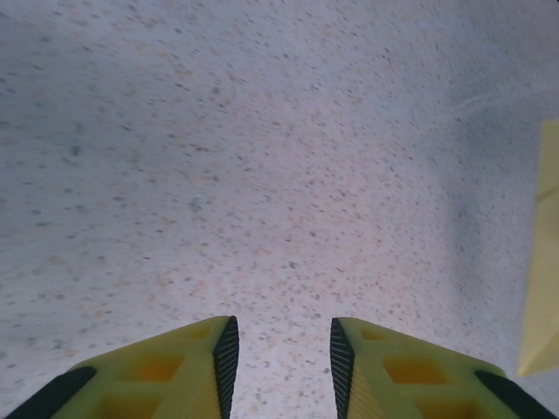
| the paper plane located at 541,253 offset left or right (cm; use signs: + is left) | -18 |
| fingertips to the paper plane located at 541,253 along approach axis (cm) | 13 |
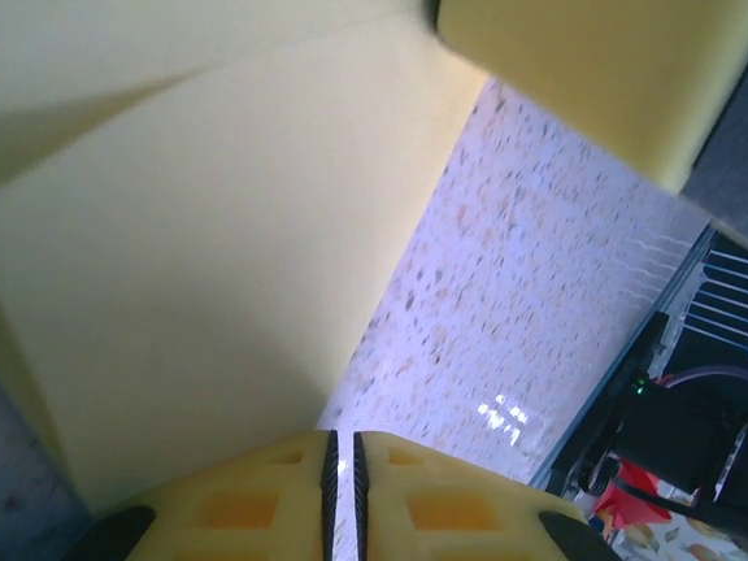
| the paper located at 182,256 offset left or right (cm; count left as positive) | +2 |
